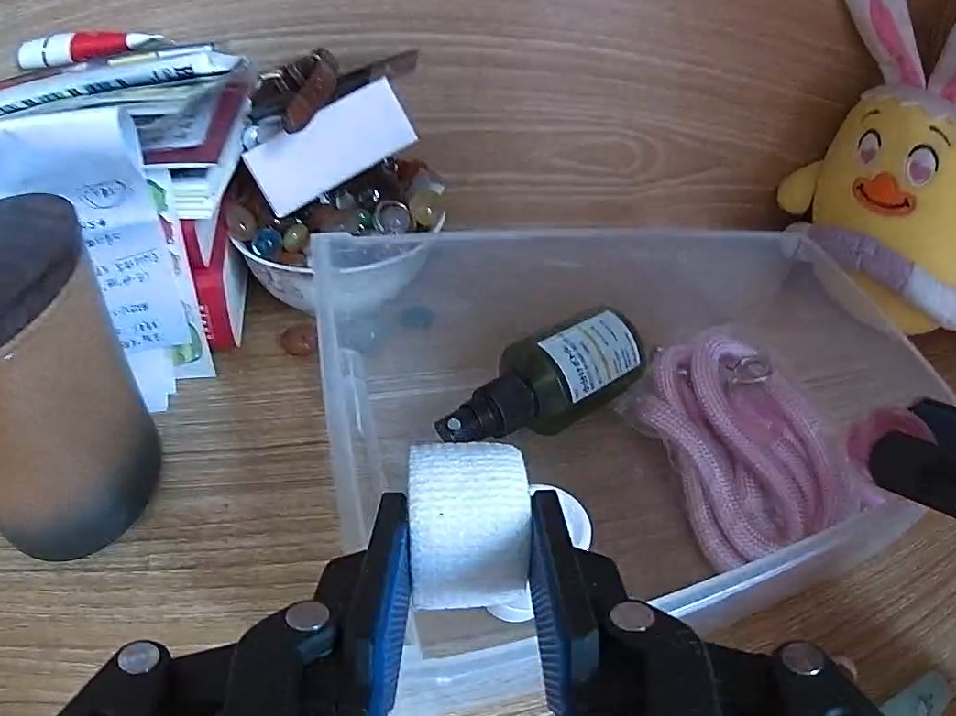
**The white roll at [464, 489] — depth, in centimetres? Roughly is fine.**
roughly 11 centimetres

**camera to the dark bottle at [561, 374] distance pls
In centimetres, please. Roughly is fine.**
roughly 21 centimetres

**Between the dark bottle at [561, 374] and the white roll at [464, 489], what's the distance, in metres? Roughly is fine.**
roughly 0.11 metres

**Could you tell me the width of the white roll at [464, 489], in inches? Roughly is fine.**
roughly 1 inch

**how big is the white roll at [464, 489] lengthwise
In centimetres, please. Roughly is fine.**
roughly 4 centimetres

